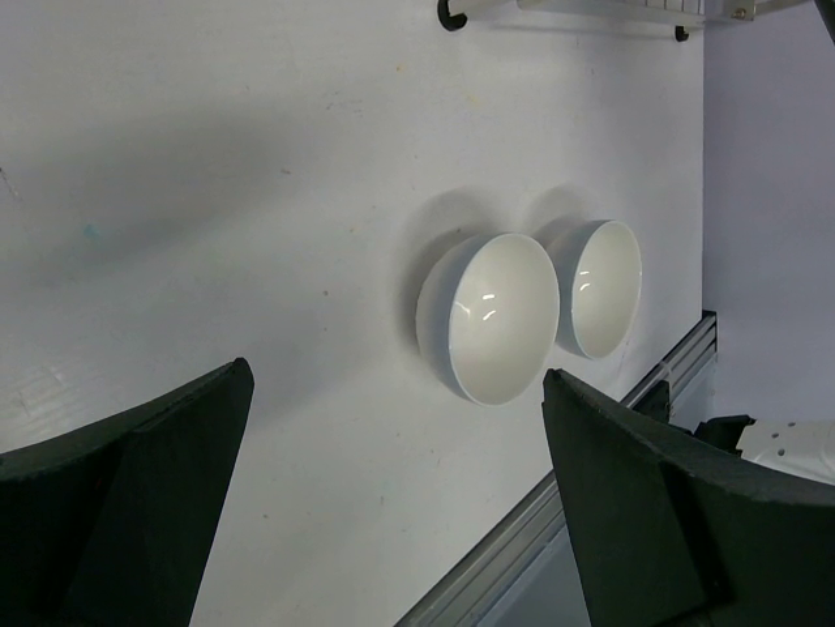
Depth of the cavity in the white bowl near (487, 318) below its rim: 61 mm
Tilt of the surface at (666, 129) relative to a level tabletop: 0 deg
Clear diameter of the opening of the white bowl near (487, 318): 111 mm
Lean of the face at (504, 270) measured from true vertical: 6 deg
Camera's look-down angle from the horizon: 47 deg
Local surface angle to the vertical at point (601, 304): 33 deg
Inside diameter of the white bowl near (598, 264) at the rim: 111 mm
